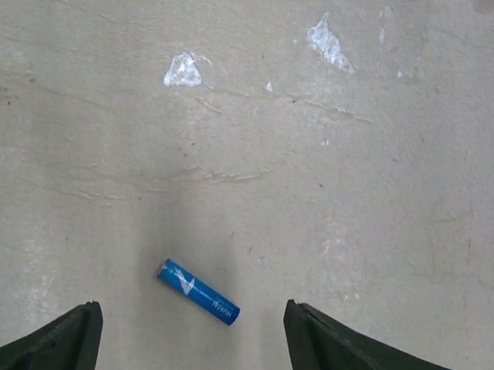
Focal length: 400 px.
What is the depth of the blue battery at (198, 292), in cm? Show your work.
True size ≈ 4.3 cm
Edges: (161, 266), (236, 319)
Size in the image = √((236 − 161)² + (319 − 266)²) = 92 px
Distance from the camera = focal length × true size ÷ size in the image = 400 × 4.3 ÷ 92 = 18.7 cm
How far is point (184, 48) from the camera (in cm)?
18.9
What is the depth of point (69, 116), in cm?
18.8
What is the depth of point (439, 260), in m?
0.20
